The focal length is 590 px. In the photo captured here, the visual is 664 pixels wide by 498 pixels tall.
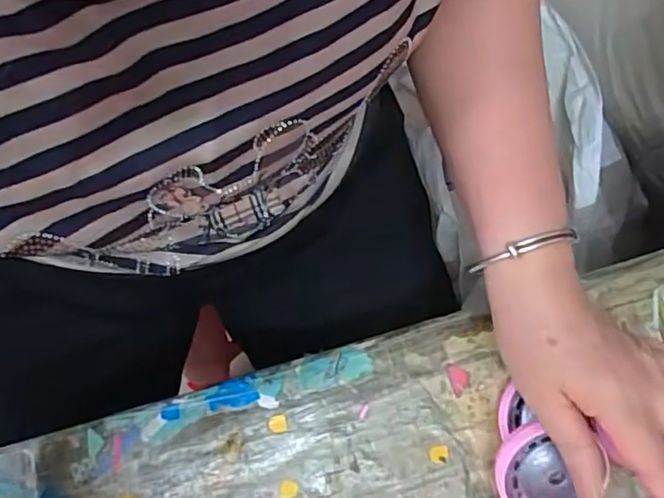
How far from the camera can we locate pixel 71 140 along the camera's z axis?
24.4 cm

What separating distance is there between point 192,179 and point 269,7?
8.8 cm

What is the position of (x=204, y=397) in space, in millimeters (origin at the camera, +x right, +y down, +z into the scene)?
(-80, 93, 370)

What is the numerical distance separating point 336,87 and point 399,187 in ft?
0.61

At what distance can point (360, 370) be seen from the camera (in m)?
0.38

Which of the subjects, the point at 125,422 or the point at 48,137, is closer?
the point at 48,137

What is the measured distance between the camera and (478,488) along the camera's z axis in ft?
1.20

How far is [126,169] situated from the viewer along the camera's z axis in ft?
0.85

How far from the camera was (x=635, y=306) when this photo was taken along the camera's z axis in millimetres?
394

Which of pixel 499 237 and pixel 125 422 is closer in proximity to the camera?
pixel 499 237

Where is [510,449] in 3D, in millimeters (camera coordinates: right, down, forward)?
(103, 116, 348)

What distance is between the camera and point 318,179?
0.38 m

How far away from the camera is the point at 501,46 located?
1.083ft

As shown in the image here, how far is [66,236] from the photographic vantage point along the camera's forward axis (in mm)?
268

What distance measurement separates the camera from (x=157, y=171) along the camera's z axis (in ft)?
0.88

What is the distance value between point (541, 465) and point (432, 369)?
0.08m

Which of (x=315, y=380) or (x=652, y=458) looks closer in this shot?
(x=652, y=458)

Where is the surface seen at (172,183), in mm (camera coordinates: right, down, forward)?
(-76, -31, 279)

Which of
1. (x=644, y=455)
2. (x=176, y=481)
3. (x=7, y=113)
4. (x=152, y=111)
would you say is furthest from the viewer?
(x=176, y=481)

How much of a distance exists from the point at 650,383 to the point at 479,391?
99mm

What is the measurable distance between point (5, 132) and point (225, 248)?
157mm

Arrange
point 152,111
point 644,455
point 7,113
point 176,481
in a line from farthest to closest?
point 176,481 → point 644,455 → point 152,111 → point 7,113

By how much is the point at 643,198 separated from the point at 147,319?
2.496ft
